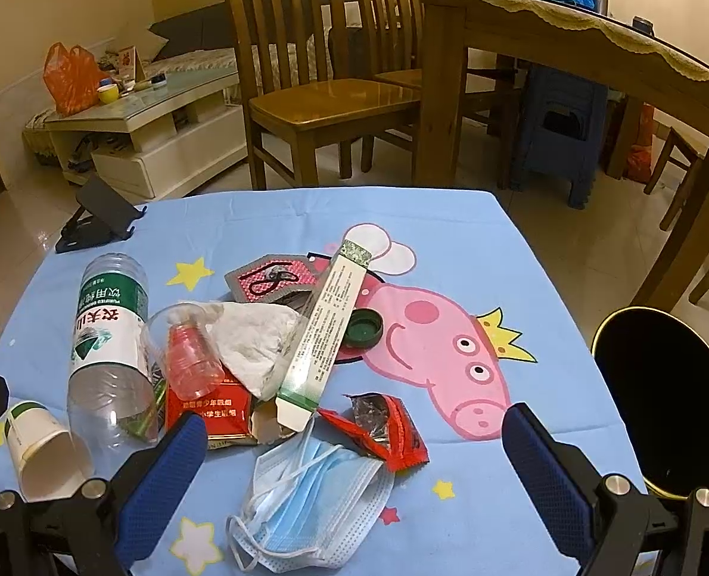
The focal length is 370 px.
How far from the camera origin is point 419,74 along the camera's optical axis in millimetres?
1175

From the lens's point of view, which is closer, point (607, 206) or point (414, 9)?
point (414, 9)

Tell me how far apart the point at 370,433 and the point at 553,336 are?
7.69 inches

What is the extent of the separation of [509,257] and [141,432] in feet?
1.213

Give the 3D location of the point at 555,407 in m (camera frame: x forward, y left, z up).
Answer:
(0.240, -0.155, -0.090)

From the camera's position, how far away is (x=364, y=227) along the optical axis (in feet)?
1.270

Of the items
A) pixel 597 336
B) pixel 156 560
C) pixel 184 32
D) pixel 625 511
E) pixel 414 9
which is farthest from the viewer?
pixel 184 32

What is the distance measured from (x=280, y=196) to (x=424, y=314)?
24.7cm

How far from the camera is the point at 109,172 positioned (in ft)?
4.164

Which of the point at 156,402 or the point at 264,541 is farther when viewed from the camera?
the point at 156,402

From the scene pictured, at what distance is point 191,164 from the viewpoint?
1.321 meters

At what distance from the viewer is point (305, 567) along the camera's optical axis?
162 millimetres

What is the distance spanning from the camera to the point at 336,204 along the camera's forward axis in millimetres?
422

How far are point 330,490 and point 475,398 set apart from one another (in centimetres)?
13.2

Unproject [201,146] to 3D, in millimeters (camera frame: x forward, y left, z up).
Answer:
(1327, 623, 583)

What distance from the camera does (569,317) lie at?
0.305m

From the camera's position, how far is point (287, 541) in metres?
0.140

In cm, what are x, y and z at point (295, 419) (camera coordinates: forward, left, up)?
(19.2, 3.3, -7.3)

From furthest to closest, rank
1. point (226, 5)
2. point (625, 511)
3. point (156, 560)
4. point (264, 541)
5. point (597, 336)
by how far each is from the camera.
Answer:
point (226, 5) → point (597, 336) → point (156, 560) → point (264, 541) → point (625, 511)

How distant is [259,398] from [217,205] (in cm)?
30.5

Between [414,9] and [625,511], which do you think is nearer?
[625,511]

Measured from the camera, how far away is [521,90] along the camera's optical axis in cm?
114.7

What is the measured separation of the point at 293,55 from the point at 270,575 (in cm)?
127.8
